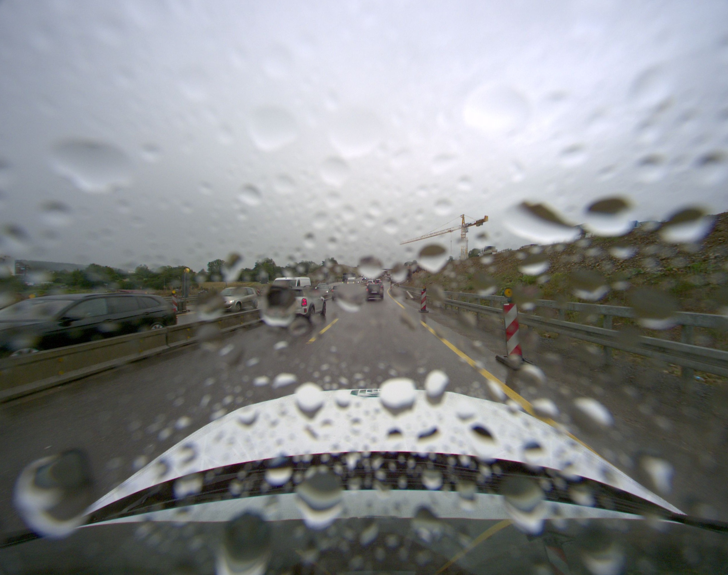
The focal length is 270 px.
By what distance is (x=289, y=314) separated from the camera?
34.8 feet

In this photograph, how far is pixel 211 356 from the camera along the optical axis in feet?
29.1

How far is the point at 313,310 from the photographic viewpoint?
11111 millimetres

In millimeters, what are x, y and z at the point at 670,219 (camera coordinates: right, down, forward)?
(15980, -3460, 14446)

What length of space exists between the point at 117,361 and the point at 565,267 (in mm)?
20878

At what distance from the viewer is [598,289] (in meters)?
12.0

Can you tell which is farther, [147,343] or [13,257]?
[13,257]

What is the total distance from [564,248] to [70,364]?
2543 cm

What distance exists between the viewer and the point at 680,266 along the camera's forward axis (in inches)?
404

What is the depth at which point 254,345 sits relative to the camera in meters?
10.5

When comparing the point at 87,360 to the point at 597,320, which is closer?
the point at 87,360

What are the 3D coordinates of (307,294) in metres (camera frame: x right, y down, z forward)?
(-2.47, 0.32, 10.87)

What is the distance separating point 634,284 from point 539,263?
9949 millimetres

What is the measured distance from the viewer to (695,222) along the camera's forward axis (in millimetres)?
12053

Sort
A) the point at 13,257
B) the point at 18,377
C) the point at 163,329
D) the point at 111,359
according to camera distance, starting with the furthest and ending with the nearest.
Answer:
1. the point at 13,257
2. the point at 163,329
3. the point at 111,359
4. the point at 18,377

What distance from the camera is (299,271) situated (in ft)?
35.5

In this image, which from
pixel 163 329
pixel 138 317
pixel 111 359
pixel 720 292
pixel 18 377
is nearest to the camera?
pixel 18 377

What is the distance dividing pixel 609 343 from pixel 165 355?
924 centimetres

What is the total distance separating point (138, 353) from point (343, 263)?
22339 mm

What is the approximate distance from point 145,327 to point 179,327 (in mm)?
1301

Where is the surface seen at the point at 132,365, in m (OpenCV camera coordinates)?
(-4.92, 1.64, 5.67)

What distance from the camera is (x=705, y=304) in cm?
796

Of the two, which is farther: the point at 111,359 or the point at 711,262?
the point at 711,262
